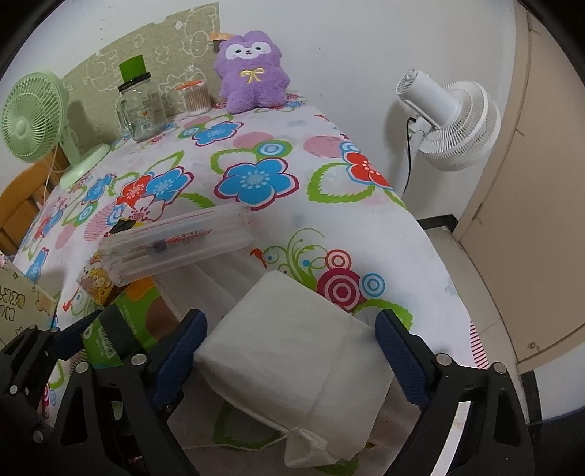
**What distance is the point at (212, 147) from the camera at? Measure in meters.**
0.269 meters

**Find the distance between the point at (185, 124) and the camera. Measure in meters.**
0.361 meters

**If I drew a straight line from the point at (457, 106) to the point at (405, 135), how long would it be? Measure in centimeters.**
27.2 centimeters

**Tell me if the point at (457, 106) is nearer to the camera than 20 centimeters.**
nope

